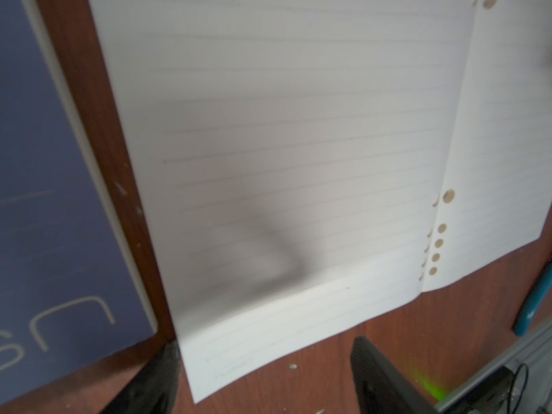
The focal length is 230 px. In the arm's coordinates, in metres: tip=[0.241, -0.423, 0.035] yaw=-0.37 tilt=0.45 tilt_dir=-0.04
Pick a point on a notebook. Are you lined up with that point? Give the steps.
Notebook: pixel (348, 140)
Where the gripper would land: (256, 314)
Offset right in the image ~ 0.044 m
Offset up in the image ~ 0.073 m
Image right, in the arm's axes = (cos(yaw), sin(yaw)) = (cos(-0.37), sin(-0.37)) = (0.932, -0.362)
Image up, in the arm's axes = (-sin(yaw), cos(yaw)) = (0.362, 0.932)
Move = offset right * image right + offset up * image up = 0.044 * (0.932, -0.362) + 0.073 * (0.362, 0.932) = (0.067, 0.052) m
New position = tip + move = (0.241, -0.423) + (0.067, 0.052) = (0.308, -0.371) m
Length of the move = sqrt(0.067**2 + 0.052**2) = 0.085 m
Lined up (within 0.02 m)? 0.085 >= 0.02, so no
